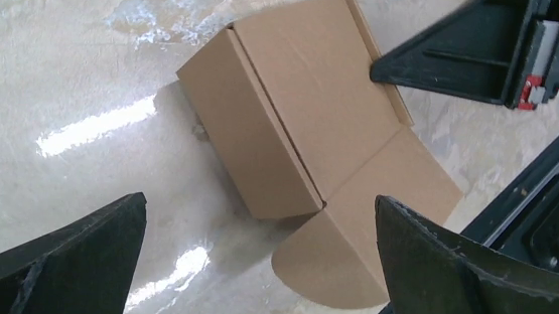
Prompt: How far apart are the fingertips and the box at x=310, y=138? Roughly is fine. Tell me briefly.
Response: Close to 0.07 meters.

